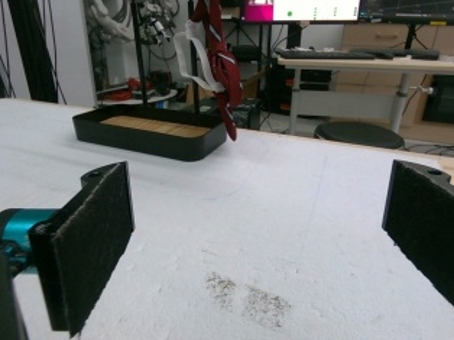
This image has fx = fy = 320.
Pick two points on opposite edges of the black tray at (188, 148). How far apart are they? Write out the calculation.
True span: about 20.1 cm
Edge pixels: (72, 120), (222, 141)
Span in pixels = sqrt((222 - 72)^2 + (141 - 120)^2) = 151 px
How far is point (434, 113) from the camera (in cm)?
231.7
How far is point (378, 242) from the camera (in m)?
0.234
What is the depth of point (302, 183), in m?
0.320
